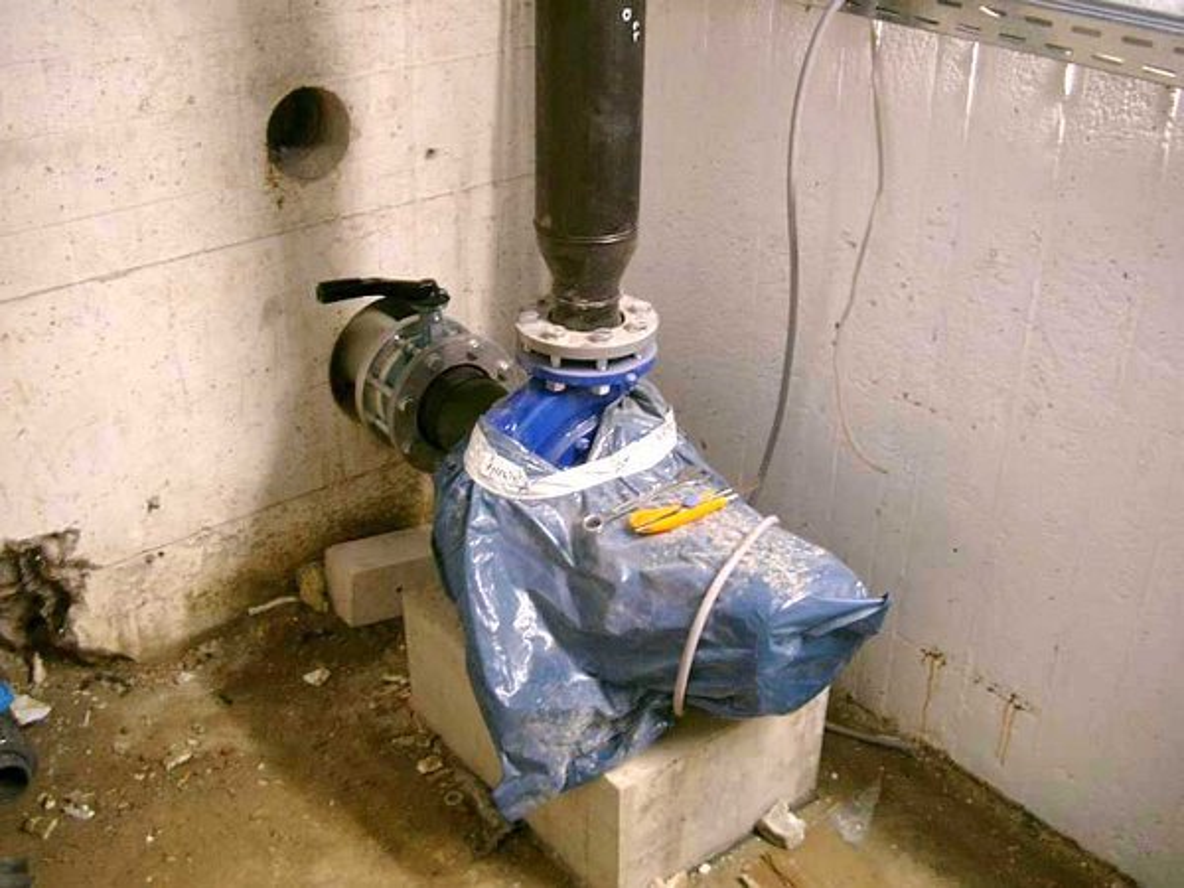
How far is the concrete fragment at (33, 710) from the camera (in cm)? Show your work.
Edges: (11, 709), (52, 709)
True size ≈ 7.6 cm
Size in pixels = 52 - 11 = 41 px
Focal length ≈ 1270 px
Depth = focal length × true size / size in pixels = 1270 × 7.6 / 41 = 235.4 cm
